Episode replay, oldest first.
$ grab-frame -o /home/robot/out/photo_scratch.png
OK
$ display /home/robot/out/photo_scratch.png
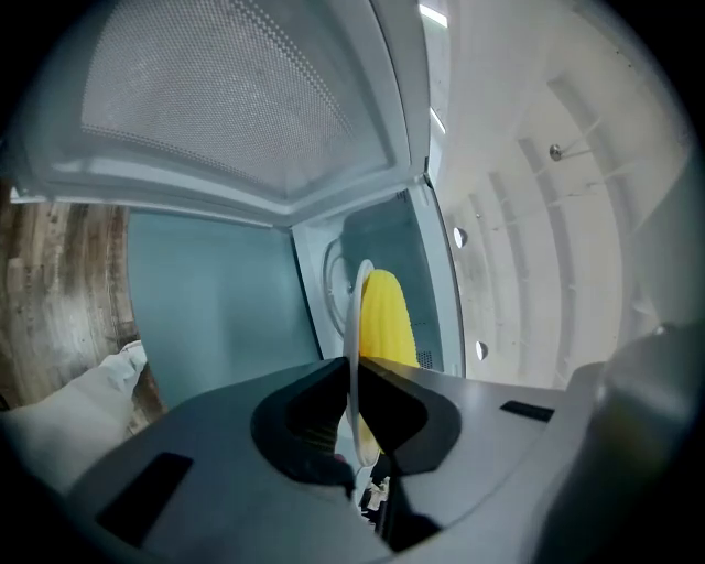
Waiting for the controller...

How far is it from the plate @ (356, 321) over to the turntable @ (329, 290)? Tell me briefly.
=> 8 in or so.
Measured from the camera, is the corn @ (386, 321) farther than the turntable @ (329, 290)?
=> nope
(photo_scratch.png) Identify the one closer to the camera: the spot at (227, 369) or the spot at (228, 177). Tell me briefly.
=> The nearer one is the spot at (228, 177).
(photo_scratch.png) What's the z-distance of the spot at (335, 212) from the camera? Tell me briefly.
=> Roughly 10 in from the viewpoint.
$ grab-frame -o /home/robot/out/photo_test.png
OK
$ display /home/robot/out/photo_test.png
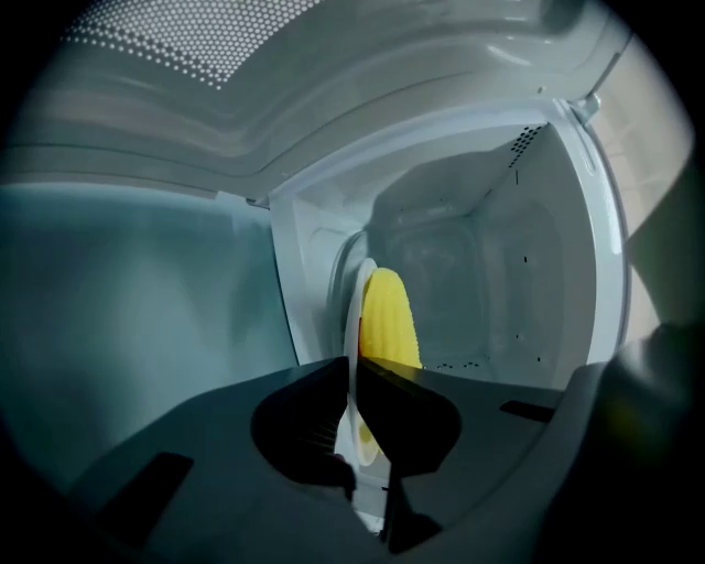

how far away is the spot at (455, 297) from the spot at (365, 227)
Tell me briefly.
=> It's about 8 in.
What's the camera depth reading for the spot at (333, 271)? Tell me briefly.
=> The camera is 6 in from the spot at (333, 271).
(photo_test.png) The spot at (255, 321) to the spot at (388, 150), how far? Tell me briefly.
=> Straight line: 6 in.
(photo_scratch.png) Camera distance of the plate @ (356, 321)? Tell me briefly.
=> Close to 4 in.
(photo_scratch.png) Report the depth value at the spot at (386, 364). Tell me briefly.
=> Approximately 4 in.
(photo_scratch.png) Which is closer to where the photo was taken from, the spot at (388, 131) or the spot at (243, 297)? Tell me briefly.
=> I'd say the spot at (388, 131).
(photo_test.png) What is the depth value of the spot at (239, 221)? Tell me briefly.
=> Around 4 in.
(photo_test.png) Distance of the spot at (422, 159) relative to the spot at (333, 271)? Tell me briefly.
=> That's roughly 4 in.
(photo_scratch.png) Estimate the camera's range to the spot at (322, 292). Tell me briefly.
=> 11 in or so.
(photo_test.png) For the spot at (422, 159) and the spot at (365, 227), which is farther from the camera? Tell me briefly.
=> The spot at (365, 227) is deeper.
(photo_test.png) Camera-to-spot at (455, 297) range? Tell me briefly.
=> The depth is 11 in.
